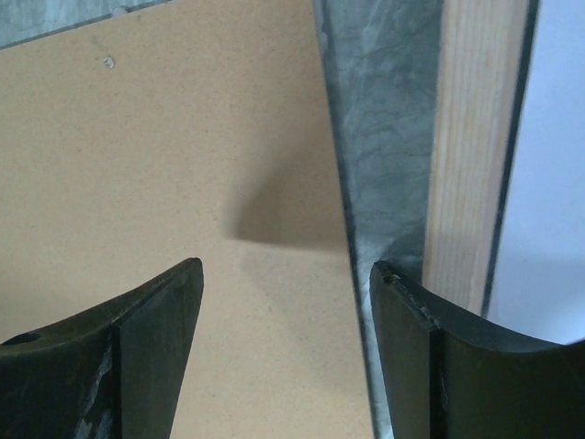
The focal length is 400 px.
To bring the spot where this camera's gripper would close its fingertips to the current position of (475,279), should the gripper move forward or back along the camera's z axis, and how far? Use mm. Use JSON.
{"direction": "back", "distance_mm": 20}

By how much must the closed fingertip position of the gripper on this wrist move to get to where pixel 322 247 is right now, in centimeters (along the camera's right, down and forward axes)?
(1.4, -0.7, 0.5)

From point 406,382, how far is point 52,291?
0.22 m

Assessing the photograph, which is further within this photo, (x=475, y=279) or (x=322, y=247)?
(x=322, y=247)

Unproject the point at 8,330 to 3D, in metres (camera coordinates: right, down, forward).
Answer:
(-0.193, 0.076, 0.272)

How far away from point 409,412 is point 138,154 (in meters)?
0.14

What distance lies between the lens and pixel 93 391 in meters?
0.07

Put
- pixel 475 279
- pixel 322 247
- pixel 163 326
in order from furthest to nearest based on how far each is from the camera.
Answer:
1. pixel 322 247
2. pixel 475 279
3. pixel 163 326

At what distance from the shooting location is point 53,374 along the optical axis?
0.06m

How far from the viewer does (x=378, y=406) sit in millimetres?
178

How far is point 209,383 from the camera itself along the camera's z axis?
216 mm

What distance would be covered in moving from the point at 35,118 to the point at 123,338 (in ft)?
0.49

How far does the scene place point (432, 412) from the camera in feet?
0.26

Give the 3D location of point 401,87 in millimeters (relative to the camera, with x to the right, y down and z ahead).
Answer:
(34, -41, 123)

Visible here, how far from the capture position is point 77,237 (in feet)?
0.68

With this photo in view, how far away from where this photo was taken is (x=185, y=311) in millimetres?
128

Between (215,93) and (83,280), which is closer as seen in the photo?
(215,93)

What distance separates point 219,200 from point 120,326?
8.6cm

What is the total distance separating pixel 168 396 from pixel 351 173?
9.1cm

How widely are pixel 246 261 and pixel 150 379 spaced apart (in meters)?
0.08

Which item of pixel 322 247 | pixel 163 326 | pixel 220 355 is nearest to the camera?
pixel 163 326

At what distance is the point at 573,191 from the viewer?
11.6cm

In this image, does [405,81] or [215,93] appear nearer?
[405,81]

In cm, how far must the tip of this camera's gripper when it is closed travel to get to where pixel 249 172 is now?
3.9

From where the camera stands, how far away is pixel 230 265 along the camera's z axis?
0.577 feet

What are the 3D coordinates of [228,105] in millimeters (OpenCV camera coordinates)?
(-23, -42, 147)

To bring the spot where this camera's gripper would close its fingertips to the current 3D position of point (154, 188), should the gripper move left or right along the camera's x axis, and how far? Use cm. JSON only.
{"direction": "left", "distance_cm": 5.8}
